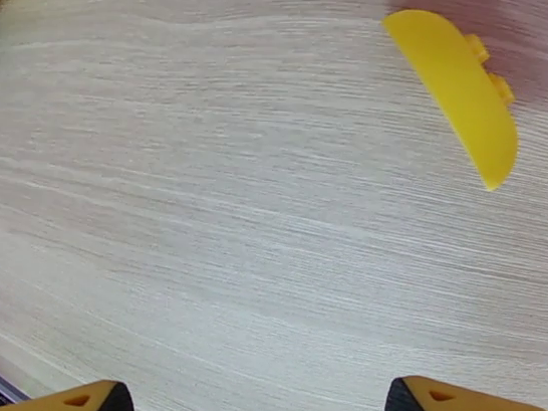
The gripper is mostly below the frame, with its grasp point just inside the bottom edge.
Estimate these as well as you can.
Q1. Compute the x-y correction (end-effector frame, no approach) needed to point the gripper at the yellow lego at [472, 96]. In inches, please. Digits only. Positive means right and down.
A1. [2.5, -2.3]

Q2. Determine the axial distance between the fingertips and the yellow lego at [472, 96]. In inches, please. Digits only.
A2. 2.2

